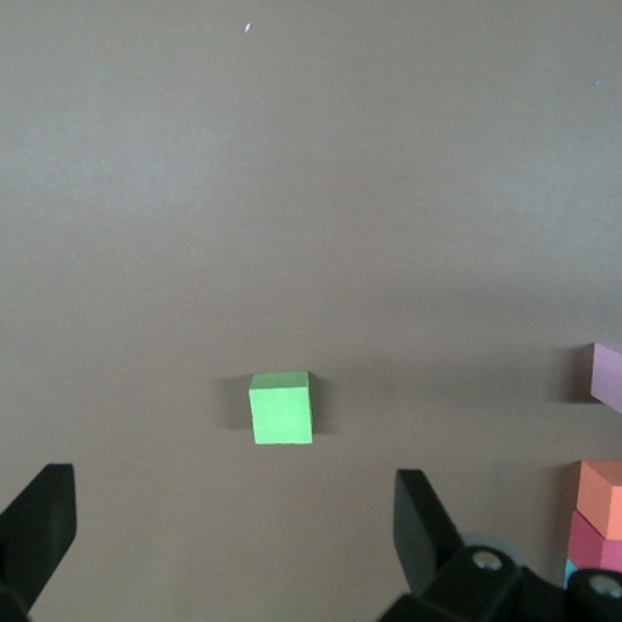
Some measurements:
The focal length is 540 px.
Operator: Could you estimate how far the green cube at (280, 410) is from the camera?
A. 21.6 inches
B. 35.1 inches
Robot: A.
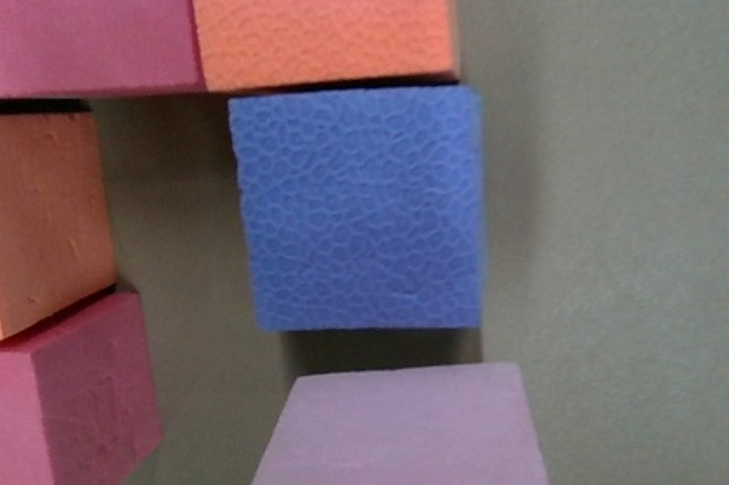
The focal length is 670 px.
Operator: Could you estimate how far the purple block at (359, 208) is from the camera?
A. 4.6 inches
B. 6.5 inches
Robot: B.
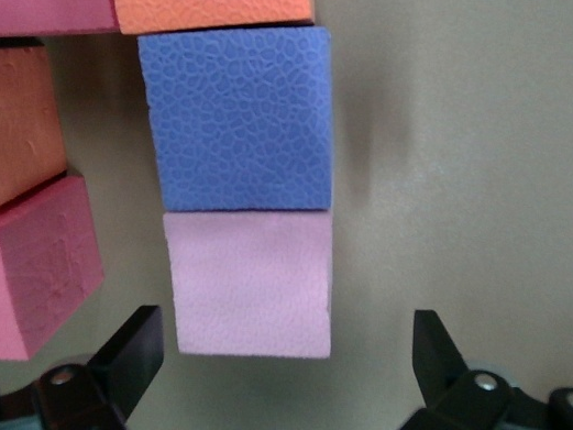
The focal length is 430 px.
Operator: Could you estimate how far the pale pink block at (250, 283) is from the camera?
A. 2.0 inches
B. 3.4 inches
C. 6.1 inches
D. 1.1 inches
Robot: C.
